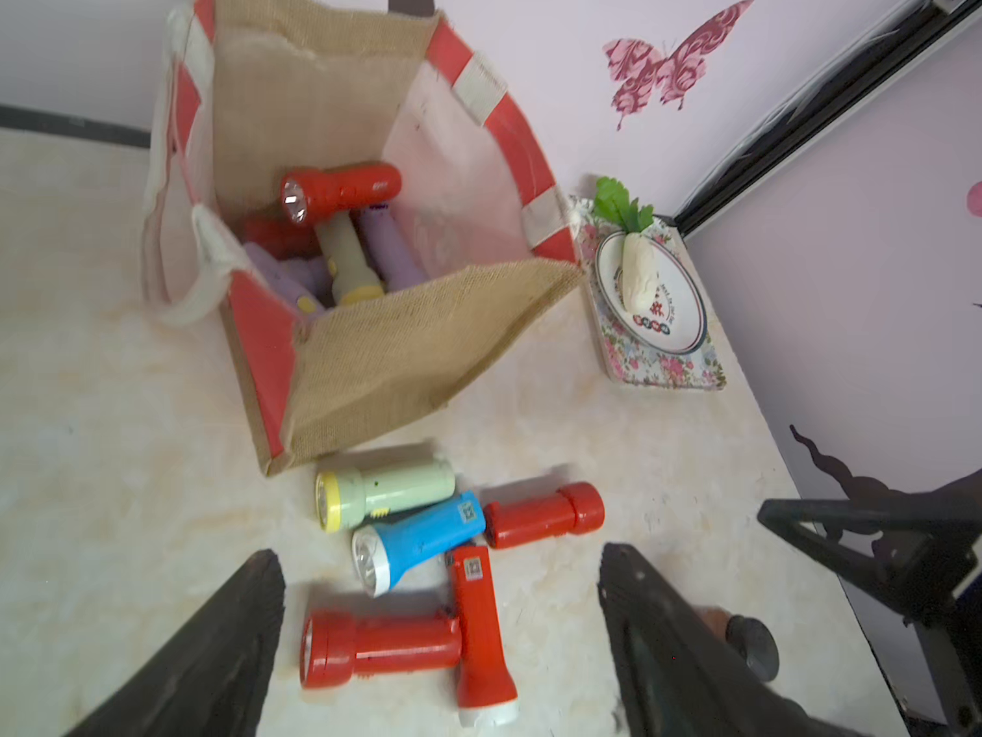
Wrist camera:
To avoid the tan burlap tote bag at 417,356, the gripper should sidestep right.
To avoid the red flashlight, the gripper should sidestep right.
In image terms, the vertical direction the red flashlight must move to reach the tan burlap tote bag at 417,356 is down.
